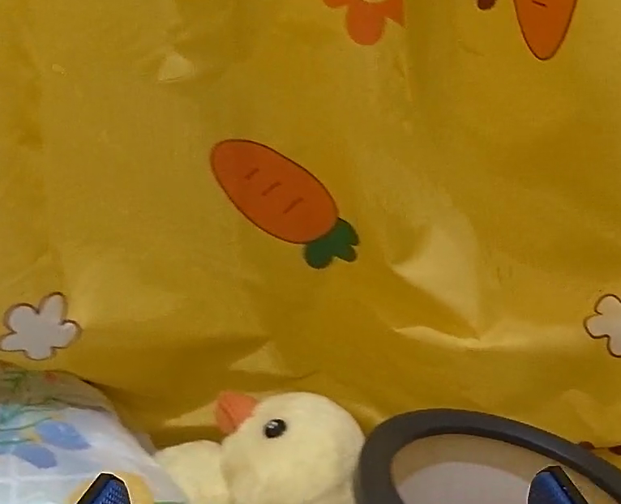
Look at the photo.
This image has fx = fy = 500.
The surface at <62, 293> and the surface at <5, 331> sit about 5.2cm from each other.
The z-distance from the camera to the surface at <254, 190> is 47.0cm.
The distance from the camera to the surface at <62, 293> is 33.2cm.
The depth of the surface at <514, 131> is 37.1cm.
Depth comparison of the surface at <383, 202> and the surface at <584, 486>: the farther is the surface at <383, 202>.
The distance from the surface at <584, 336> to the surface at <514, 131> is 17.5cm.
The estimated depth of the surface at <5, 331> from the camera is 30.9cm.
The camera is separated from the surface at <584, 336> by 35.0cm.
